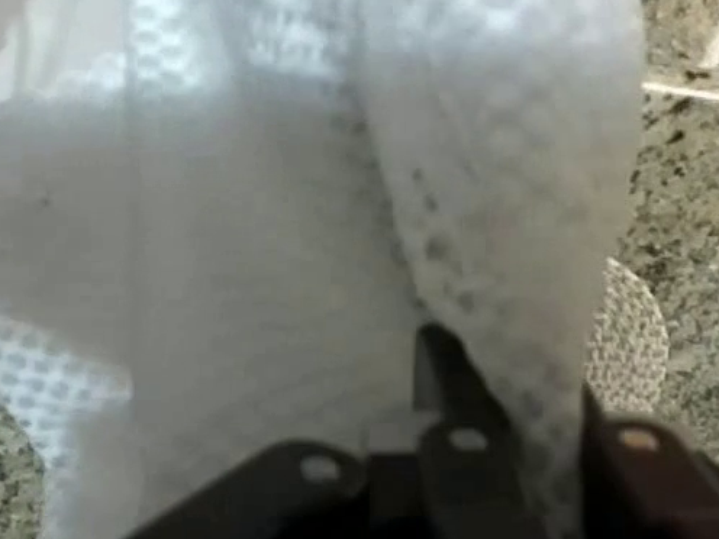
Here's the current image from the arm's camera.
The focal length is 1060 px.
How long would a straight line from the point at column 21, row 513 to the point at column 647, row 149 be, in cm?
Looks like 50 centimetres.
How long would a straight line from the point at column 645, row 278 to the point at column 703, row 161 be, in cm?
Looks like 10 centimetres.
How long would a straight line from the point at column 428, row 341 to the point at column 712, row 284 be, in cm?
Looks like 67 centimetres.
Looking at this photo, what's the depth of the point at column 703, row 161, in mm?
Estimated at 692 millimetres.
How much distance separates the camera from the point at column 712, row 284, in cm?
It's about 78 centimetres away.
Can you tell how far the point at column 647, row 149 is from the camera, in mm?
Depth: 671 millimetres.
